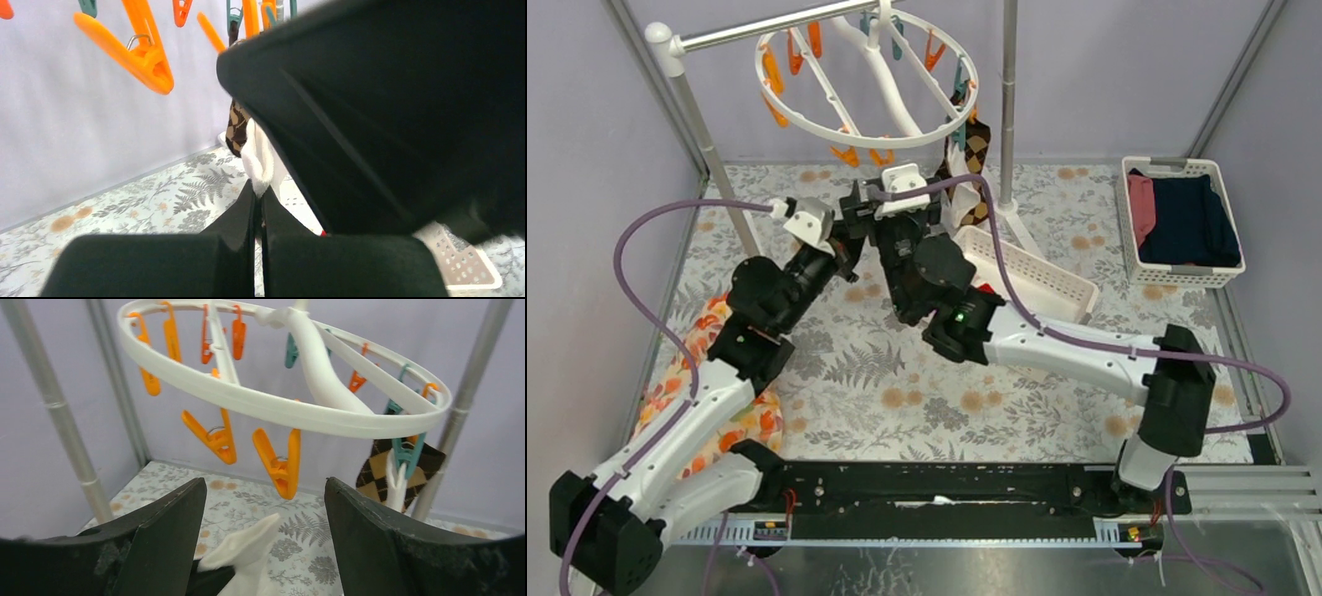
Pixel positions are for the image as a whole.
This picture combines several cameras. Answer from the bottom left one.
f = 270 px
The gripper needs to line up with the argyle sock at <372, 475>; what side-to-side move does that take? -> right 14.7 centimetres
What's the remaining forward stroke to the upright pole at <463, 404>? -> about 18.1 centimetres
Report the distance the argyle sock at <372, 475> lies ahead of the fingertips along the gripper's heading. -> about 12.7 centimetres
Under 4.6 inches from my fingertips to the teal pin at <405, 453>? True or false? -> false
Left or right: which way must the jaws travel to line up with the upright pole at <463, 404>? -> right
